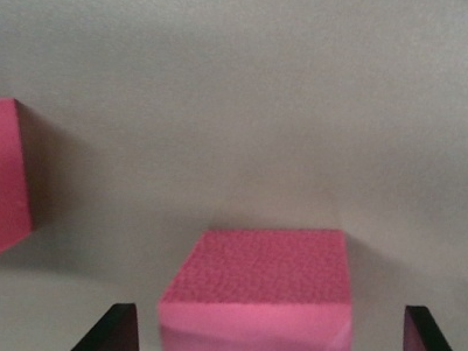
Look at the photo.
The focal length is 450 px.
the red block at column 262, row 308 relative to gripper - Left: 0 inches; up: 1 inch; back: 1 inch
